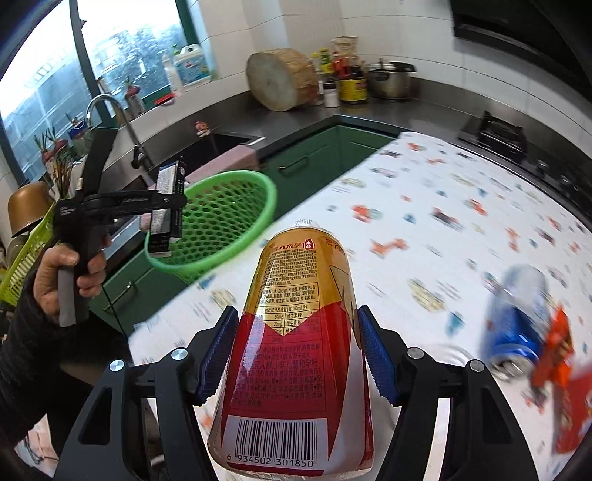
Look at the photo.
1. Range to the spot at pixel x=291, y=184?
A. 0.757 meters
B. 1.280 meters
A.
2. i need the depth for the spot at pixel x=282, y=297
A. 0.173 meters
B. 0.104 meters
B.
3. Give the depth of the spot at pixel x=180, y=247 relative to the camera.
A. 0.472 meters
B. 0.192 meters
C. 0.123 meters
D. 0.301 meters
A.
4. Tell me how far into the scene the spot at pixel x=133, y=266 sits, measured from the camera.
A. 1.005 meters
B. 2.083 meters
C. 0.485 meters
C.
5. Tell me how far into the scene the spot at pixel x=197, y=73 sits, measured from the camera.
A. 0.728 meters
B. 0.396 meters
A.
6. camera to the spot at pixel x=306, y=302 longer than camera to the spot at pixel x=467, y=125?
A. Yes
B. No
B.
